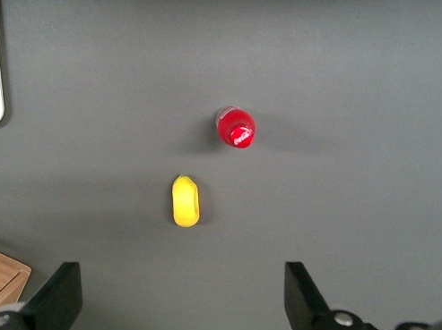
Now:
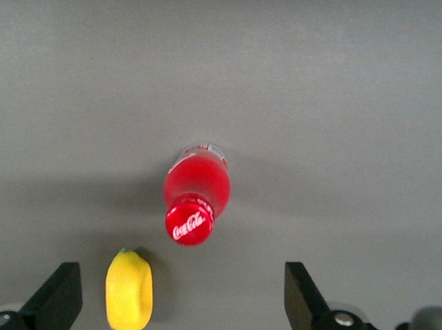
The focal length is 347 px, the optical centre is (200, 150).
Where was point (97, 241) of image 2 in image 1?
[161, 171]
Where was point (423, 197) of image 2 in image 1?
[371, 138]
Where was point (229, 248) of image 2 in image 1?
[247, 174]
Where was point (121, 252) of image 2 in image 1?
[180, 176]
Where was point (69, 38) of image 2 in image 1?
[144, 38]
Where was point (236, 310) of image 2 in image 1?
[252, 215]
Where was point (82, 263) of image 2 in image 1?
[152, 186]
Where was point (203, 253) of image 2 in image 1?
[231, 177]
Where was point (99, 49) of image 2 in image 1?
[163, 45]
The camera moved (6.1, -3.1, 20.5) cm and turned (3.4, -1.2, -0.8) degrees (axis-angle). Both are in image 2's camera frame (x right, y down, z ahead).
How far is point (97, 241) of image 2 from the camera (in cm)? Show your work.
Match in image 1: (161, 171)
Lens distortion: small
Corrected for the turn = (161, 171) rotated by (-3.4, 1.2, 0.8) degrees = (168, 191)
Shift in x = 168 - 97 = 71 px
Pixels from centre = 168 - 200 = -32 px
Depth = (focal length * move right - pixels from centre * move ahead) / shift = (347 * 6.1 - (-32) * 20.5) / 71 = (2116.7 - (-656)) / 71 = 2772.7 / 71 = 39.1 cm
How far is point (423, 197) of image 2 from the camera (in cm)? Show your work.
Match in image 1: (371, 138)
Lens distortion: small
Corrected for the turn = (371, 138) rotated by (-3.4, 1.2, 0.8) degrees = (380, 161)
Shift in x = 380 - 423 = -43 px
Pixels from centre = 380 - 200 = 180 px
Depth = (focal length * move right - pixels from centre * move ahead) / shift = (347 * 6.1 - 180 * 20.5) / (-43) = (2116.7 - 3690) / (-43) = -1573.3 / (-43) = 36.6 cm
